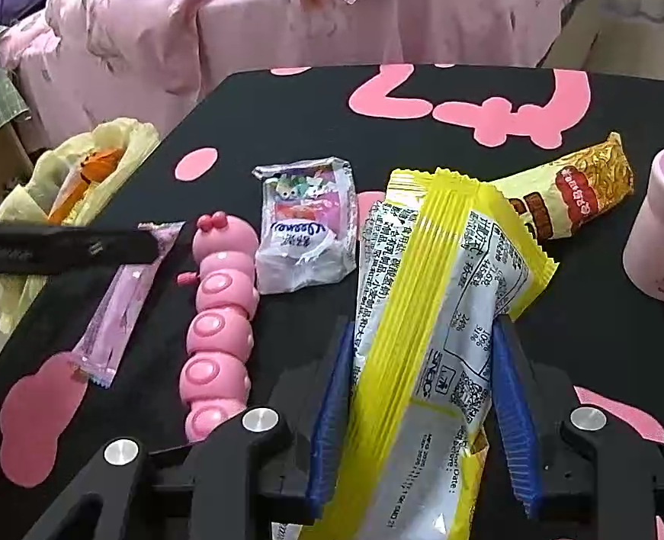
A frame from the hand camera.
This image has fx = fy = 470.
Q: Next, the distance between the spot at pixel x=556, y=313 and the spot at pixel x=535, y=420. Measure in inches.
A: Looks like 6.0 inches.
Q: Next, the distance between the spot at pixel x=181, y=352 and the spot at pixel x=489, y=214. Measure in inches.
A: Looks like 7.3 inches.
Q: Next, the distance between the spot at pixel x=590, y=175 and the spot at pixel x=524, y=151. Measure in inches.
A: Looks like 2.9 inches.
